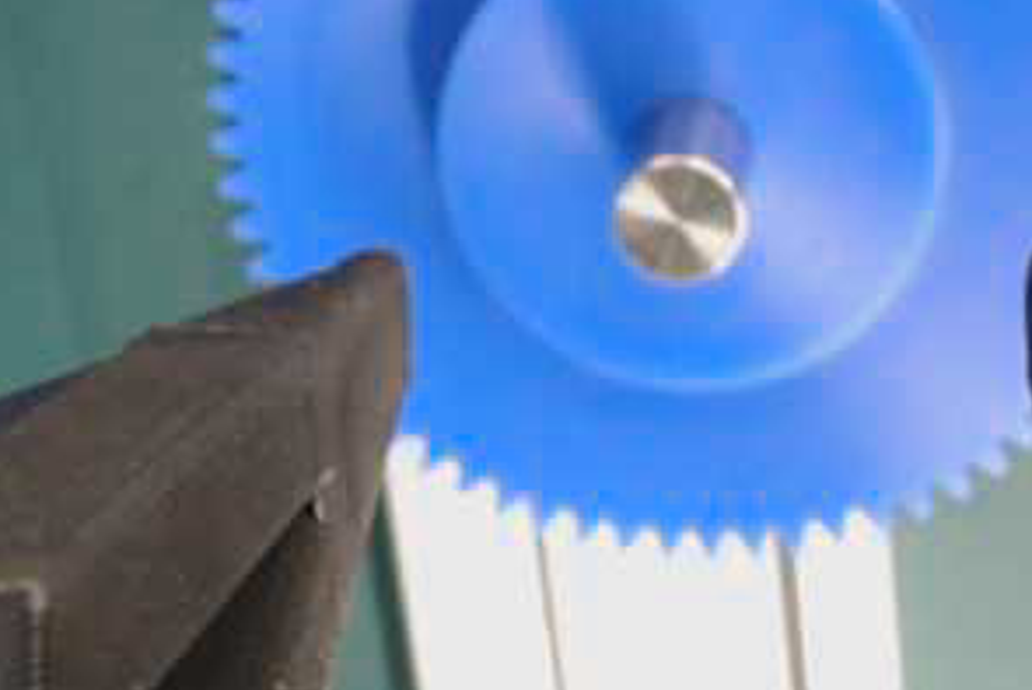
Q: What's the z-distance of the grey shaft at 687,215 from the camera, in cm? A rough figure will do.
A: 21cm
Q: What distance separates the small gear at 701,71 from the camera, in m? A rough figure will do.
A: 0.22m
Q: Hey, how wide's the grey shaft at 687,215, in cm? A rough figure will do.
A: 1cm
